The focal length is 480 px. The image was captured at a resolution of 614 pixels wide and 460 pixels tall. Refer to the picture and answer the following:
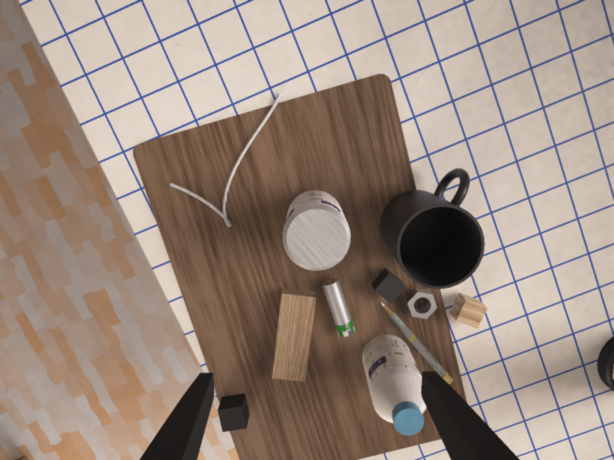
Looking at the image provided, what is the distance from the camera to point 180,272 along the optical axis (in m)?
0.595

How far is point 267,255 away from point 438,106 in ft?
0.883

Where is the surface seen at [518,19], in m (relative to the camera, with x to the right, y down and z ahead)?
(0.236, -0.236, 0.537)

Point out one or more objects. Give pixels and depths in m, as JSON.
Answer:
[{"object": "bottle", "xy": [394, 383], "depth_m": 0.507}, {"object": "can", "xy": [315, 231], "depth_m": 0.460}, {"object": "block", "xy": [293, 334], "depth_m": 0.588}, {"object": "battery", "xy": [338, 307], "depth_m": 0.582}, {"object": "mug", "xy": [433, 234], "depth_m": 0.581}, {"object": "cube", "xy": [388, 285], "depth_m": 0.570}]

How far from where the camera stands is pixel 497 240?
588mm

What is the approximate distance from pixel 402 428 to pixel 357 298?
16.9 centimetres

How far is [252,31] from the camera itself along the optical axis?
0.540 m

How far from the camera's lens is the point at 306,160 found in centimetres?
56.8

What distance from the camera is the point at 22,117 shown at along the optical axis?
1.308m

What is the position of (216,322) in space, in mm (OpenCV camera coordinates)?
(-115, 117, 608)

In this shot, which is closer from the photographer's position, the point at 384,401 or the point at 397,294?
the point at 384,401

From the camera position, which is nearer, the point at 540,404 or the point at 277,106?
the point at 277,106

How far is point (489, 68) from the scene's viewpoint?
54.8cm

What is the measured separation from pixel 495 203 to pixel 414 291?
0.474 feet

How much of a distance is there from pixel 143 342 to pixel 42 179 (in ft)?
1.795

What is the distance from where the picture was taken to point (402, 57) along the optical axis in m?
0.546

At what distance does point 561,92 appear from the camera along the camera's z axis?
1.815 ft

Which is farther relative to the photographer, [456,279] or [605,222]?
[605,222]
